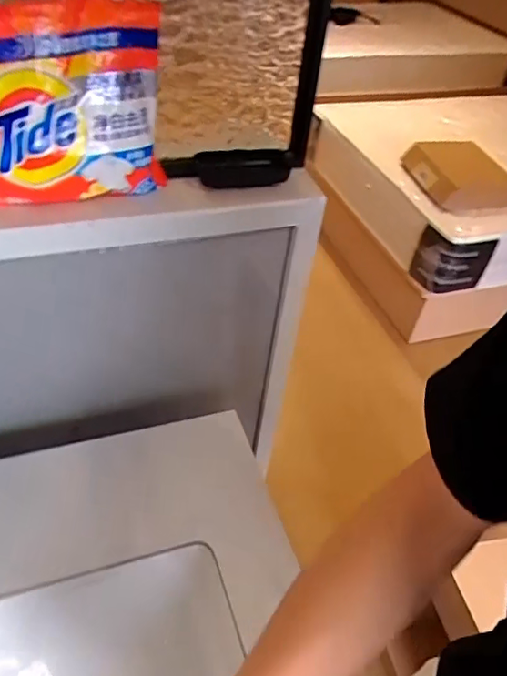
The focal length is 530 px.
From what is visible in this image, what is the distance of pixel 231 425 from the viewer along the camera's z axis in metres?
0.756

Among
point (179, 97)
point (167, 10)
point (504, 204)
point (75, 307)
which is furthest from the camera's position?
point (504, 204)

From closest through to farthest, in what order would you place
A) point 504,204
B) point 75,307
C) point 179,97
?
point 179,97 → point 75,307 → point 504,204

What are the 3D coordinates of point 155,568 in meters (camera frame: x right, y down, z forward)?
(-0.115, 0.269, 0.610)

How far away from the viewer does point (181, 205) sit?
2.017 feet

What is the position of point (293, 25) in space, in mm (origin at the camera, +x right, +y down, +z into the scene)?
(38, -302, 528)

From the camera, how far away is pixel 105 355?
0.735 meters

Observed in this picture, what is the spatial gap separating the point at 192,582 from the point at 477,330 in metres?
1.778

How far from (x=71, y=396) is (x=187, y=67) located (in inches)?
18.42

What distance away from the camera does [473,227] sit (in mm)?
1762

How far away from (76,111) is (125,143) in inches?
2.17

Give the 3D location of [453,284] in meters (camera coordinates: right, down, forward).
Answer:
(0.681, -0.182, 1.843)

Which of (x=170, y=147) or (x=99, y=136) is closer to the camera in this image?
(x=99, y=136)

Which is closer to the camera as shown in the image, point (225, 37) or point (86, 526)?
point (225, 37)

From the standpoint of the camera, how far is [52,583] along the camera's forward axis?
22.83 inches

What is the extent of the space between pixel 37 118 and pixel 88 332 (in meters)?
0.281

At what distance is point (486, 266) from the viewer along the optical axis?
1.818 meters

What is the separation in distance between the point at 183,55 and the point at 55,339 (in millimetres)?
375

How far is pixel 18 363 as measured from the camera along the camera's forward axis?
70.0 cm

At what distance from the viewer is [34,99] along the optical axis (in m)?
0.486

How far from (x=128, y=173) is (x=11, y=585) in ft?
1.522

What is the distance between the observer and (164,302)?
2.268ft

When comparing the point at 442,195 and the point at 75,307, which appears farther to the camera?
the point at 442,195
